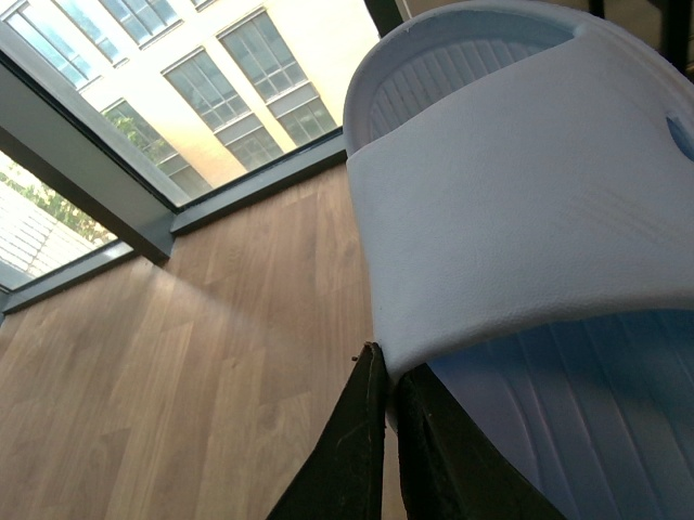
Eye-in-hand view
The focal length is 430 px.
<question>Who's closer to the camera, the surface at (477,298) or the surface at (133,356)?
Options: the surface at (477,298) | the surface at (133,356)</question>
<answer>the surface at (477,298)</answer>
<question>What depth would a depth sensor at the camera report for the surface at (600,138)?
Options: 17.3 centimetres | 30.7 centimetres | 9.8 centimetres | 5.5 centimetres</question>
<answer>9.8 centimetres</answer>
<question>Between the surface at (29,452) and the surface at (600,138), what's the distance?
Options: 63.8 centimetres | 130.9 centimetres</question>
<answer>130.9 centimetres</answer>
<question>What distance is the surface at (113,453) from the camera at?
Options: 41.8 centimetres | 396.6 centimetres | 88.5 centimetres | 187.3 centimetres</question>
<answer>88.5 centimetres</answer>
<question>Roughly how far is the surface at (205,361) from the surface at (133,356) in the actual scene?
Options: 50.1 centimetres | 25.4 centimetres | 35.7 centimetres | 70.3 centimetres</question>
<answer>25.4 centimetres</answer>
